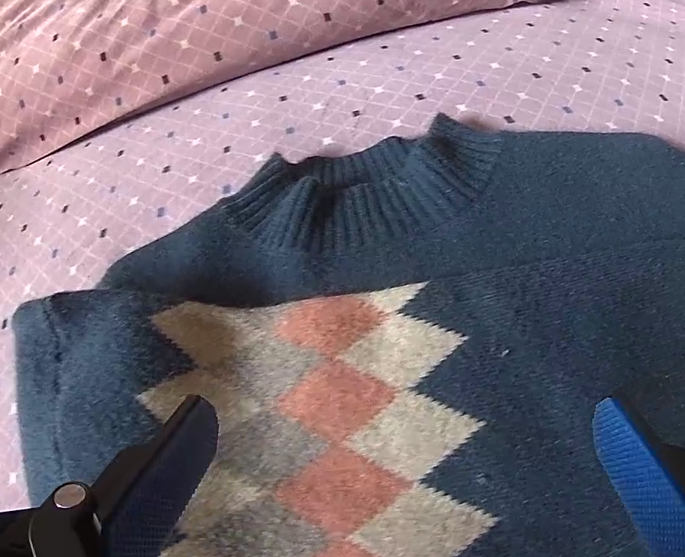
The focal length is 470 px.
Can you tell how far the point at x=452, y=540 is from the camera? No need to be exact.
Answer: ~16 centimetres
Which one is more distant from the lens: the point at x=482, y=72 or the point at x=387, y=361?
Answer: the point at x=482, y=72
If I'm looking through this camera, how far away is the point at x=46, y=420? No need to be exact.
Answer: ~19 centimetres
